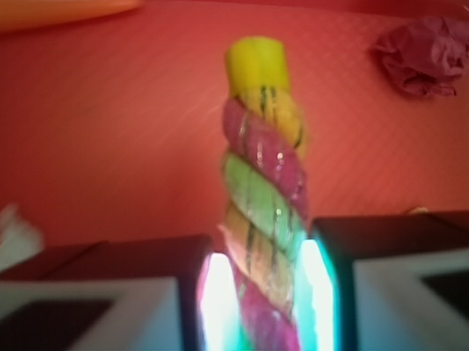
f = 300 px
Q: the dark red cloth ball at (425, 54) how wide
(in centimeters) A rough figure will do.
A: 5cm
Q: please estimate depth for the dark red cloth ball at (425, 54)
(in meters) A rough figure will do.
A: It's 0.14m away.
